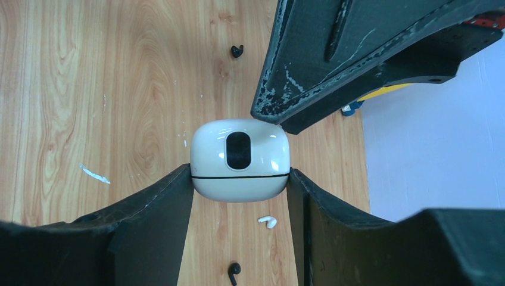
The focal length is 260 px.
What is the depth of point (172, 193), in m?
0.11
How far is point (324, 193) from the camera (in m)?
0.10
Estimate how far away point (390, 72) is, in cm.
17.3
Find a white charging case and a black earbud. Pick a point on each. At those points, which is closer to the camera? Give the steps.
White charging case: at (239, 162), depth ≈ 12.7 cm
Black earbud: at (234, 269), depth ≈ 34.3 cm
Depths: 12.7 < 34.3
Answer: white charging case
